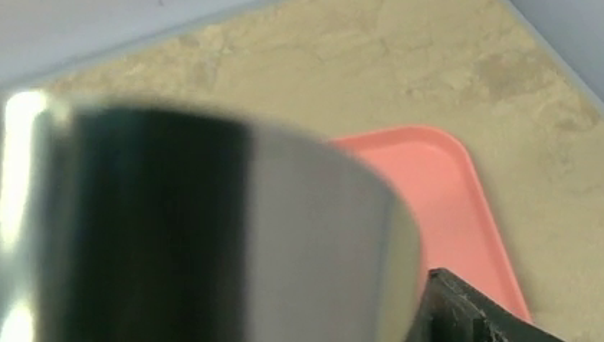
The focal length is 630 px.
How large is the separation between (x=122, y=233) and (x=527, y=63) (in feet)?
1.292

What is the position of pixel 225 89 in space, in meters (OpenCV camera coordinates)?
(-0.054, -0.057, 0.446)

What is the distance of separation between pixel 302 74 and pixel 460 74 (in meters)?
0.108

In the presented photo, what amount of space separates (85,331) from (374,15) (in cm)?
43.0

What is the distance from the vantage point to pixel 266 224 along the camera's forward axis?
3.46 inches

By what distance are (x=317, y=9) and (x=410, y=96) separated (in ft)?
0.383

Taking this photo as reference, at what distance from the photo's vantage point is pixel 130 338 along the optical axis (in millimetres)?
74

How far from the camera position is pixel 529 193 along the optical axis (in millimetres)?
361

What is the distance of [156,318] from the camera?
0.076 m

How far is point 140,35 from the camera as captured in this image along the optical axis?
510mm

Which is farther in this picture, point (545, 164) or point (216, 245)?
point (545, 164)

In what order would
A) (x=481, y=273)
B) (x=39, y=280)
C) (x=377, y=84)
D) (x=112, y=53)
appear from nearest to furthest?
(x=39, y=280) < (x=481, y=273) < (x=377, y=84) < (x=112, y=53)

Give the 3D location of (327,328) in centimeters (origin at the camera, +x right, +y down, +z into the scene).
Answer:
(0.4, 2.3, 8.9)

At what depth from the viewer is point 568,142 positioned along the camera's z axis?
37.9 cm

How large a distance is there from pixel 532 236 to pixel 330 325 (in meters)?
0.283

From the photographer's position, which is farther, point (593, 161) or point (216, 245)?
point (593, 161)

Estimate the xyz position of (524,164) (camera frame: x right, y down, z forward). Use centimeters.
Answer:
(13.3, -0.4, 37.4)

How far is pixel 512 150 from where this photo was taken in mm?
382

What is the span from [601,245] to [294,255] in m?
0.296

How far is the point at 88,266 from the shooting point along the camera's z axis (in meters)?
0.077

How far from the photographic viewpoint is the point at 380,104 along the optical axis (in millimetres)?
419

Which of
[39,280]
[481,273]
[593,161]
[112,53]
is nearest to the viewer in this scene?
[39,280]

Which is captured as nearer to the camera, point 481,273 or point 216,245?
point 216,245
